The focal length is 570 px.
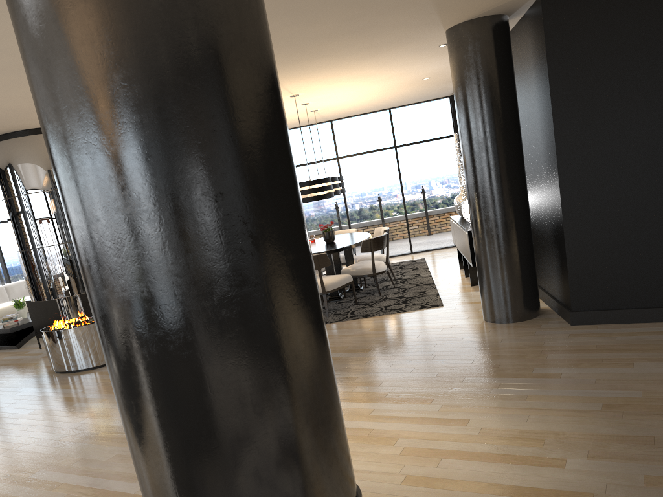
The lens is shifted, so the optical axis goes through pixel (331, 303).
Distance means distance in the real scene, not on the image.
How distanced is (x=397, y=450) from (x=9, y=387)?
520cm

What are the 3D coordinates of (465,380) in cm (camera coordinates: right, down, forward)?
(100, 58, 425)

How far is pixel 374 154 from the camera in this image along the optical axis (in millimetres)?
10740

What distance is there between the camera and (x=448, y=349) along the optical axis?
5040 millimetres

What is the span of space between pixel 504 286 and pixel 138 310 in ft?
13.4

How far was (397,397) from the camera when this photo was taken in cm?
418

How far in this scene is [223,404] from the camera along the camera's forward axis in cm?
210

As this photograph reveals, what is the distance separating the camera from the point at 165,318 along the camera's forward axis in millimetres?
2016

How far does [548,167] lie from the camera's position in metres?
5.06

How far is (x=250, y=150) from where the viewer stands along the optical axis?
2.04m

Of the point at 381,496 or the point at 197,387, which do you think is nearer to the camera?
the point at 197,387

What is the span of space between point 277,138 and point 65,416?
4.08 metres

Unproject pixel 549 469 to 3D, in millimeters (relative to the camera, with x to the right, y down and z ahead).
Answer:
(1102, 842, 2892)

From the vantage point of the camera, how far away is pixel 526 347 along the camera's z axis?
4707mm

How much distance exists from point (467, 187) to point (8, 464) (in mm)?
4520

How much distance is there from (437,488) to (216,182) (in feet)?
6.22

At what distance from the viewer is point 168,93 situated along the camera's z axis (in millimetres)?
1888

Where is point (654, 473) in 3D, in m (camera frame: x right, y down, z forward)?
(1.52, 0.80, 2.70)

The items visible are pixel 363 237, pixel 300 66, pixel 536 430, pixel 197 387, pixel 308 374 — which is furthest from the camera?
pixel 363 237

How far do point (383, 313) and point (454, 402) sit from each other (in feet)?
9.41

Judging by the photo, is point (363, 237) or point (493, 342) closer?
point (493, 342)

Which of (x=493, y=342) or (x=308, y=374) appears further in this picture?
(x=493, y=342)

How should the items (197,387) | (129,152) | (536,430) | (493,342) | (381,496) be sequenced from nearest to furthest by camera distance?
(129,152) → (197,387) → (381,496) → (536,430) → (493,342)
